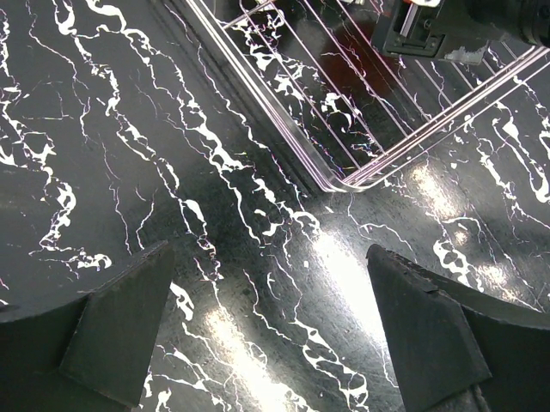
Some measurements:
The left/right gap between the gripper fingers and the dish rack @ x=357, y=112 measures 9 cm right.
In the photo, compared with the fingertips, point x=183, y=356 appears lower.
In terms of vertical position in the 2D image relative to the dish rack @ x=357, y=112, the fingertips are further down.
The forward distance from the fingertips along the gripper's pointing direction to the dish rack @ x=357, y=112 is 23 cm.
